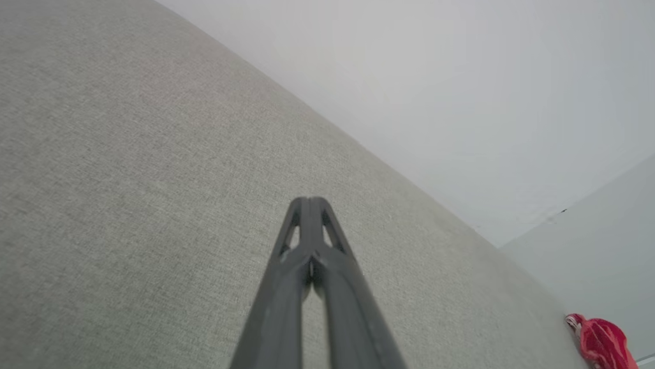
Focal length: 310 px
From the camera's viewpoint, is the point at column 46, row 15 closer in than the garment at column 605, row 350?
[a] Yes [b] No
a
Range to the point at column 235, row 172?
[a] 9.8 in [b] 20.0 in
a
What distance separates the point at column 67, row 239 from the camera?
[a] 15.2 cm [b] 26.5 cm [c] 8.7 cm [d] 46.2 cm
a
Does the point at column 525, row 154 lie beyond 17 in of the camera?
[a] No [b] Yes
b
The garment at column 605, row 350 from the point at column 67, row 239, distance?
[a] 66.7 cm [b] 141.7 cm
a
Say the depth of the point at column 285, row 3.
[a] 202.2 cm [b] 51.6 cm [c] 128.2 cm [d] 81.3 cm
b
